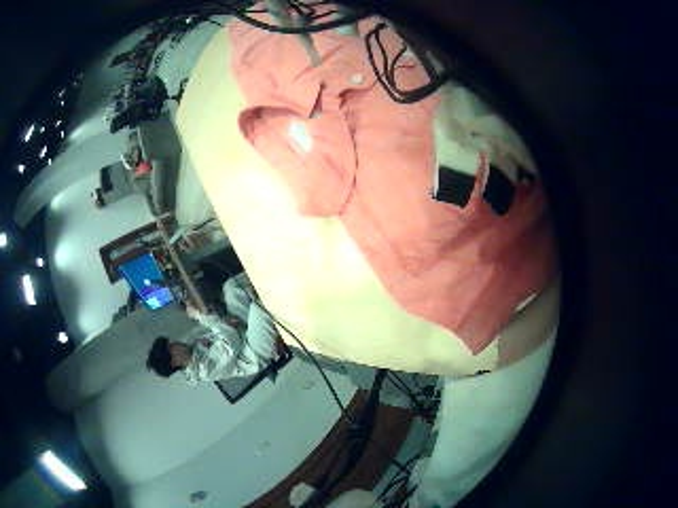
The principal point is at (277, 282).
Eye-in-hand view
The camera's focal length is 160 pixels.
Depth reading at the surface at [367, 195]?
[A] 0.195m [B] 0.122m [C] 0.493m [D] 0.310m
B
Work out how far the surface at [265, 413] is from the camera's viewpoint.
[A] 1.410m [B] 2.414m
A
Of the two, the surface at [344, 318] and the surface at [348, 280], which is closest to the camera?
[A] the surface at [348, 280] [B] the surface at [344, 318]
A
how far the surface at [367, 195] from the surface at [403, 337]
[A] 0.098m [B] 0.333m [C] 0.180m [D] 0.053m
C
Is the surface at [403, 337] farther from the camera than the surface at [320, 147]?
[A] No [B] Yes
B
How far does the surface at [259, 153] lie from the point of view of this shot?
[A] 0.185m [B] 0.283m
A
